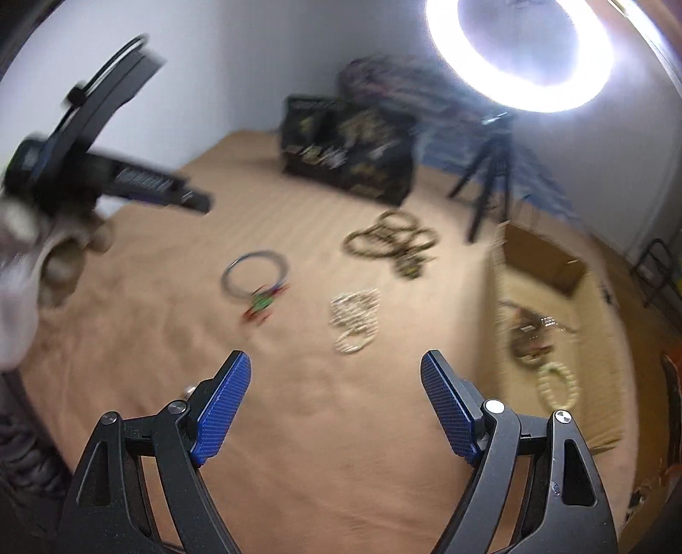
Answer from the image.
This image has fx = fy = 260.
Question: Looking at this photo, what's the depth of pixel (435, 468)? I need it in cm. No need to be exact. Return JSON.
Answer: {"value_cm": 16}

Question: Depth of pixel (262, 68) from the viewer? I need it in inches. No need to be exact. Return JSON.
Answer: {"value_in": 21}

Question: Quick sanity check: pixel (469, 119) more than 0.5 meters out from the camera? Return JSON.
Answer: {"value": true}

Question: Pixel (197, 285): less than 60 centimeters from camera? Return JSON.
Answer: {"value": true}

